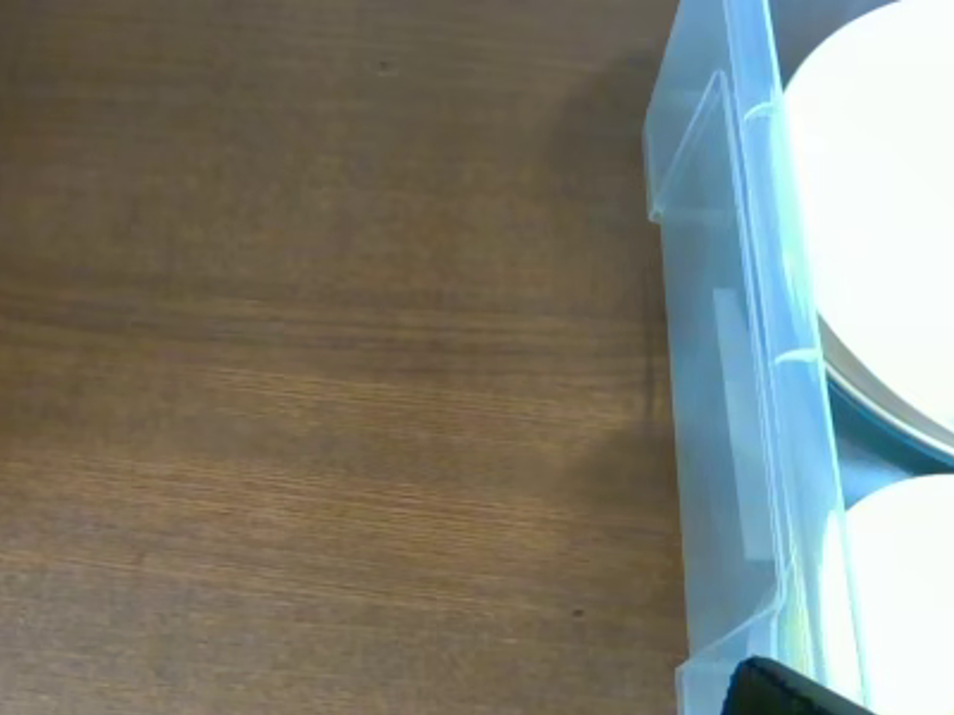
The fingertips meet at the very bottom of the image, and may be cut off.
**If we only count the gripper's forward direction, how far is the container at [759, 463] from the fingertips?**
0.110 meters.

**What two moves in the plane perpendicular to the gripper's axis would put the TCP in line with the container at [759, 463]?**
Right: 0.106 meters, down: 0.026 meters.

